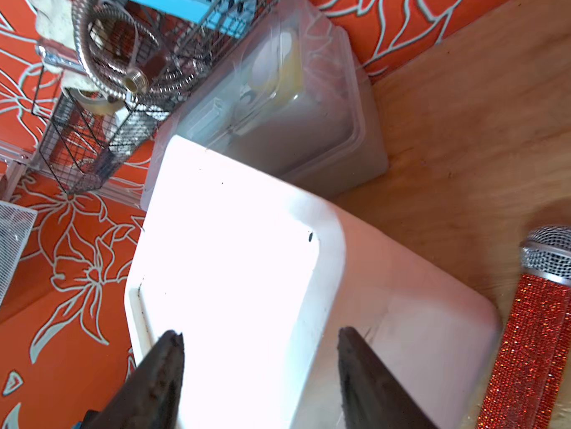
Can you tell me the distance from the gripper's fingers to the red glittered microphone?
Roughly 29.0 cm.
